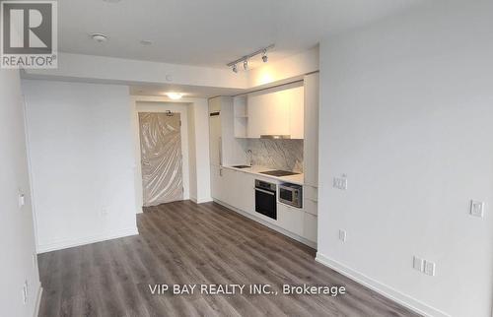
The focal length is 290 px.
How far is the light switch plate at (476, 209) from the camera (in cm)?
210.4
